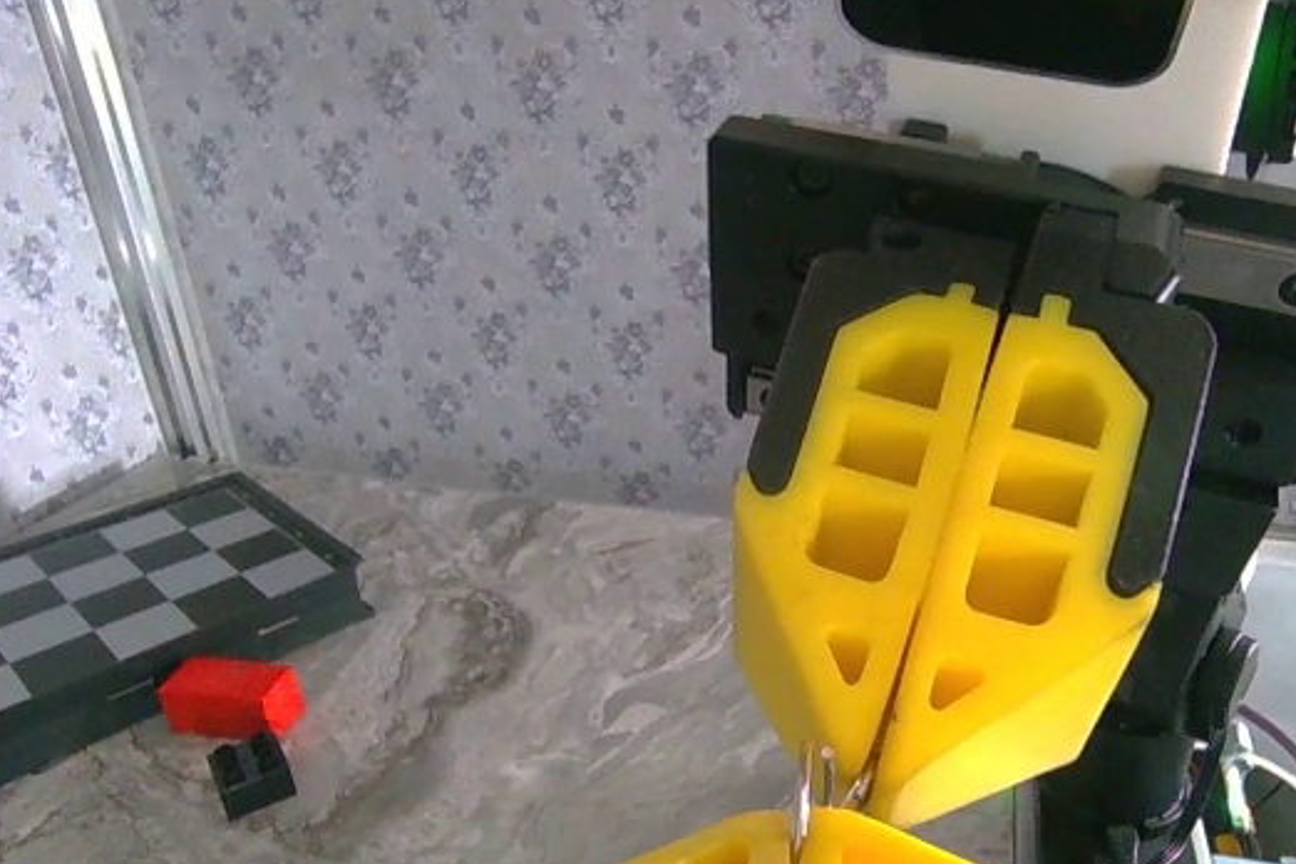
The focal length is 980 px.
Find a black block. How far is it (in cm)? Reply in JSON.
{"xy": [249, 765], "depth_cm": 47.0}
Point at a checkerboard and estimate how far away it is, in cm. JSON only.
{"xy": [117, 614], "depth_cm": 54.2}
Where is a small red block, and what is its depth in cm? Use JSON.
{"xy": [232, 696], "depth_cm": 50.1}
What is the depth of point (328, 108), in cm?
74.0
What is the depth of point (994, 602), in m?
0.117
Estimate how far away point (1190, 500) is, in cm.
16.9
